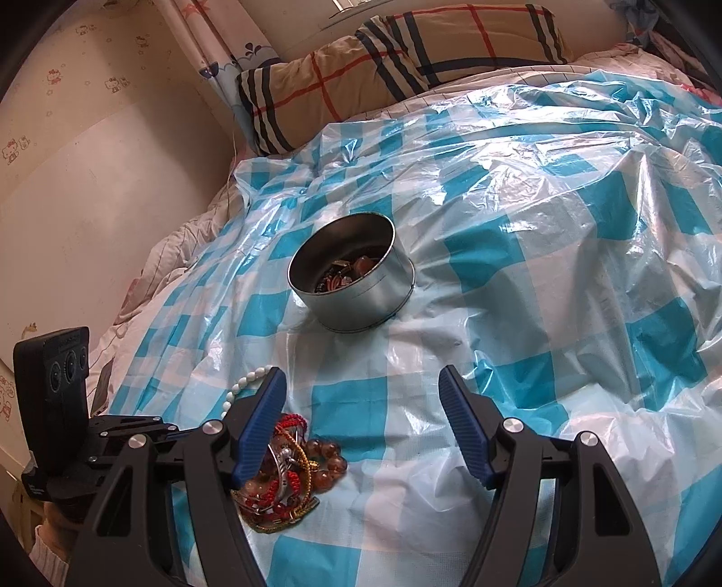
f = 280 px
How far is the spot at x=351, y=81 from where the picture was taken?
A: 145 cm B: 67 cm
B

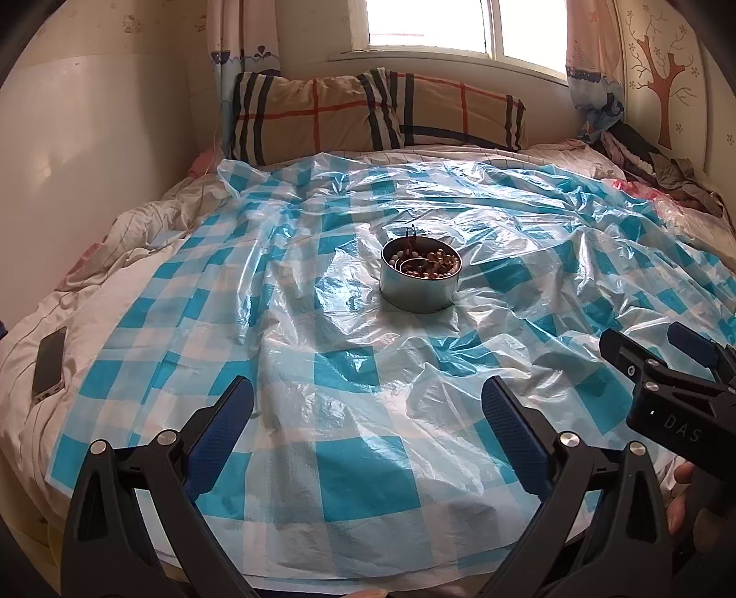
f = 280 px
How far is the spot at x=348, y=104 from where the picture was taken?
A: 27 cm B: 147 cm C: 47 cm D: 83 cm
D

